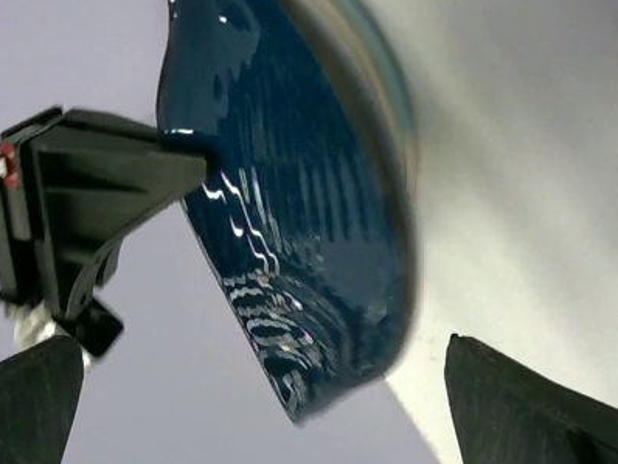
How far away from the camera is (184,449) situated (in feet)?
2.344

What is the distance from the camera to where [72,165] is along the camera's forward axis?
0.920 feet

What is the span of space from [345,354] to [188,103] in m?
0.132

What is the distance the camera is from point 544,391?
0.106m

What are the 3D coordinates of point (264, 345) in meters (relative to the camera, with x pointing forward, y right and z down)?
(0.302, -0.022, 0.057)

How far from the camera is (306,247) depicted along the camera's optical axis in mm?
259

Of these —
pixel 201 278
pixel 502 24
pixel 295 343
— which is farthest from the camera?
pixel 201 278

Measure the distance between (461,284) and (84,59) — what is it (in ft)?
2.041

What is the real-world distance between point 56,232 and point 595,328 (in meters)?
0.294

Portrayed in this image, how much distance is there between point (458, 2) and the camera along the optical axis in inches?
13.22

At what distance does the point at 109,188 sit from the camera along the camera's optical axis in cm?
28.9

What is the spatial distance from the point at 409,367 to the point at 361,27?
37.6cm

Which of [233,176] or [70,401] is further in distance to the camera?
[233,176]

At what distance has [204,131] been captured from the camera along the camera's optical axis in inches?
10.72

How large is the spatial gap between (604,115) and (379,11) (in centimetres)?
18.2

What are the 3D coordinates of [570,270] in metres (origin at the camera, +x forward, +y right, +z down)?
(0.343, 0.146, 0.022)

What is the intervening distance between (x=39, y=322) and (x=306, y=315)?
149mm

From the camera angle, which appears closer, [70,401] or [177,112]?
[70,401]

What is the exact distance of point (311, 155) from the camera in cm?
24.0

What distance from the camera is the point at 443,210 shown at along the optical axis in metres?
0.444

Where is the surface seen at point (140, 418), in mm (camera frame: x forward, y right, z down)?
(733, -211, 233)

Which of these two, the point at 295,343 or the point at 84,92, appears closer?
the point at 295,343

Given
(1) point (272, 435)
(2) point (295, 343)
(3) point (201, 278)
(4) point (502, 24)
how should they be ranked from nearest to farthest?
(2) point (295, 343), (4) point (502, 24), (1) point (272, 435), (3) point (201, 278)
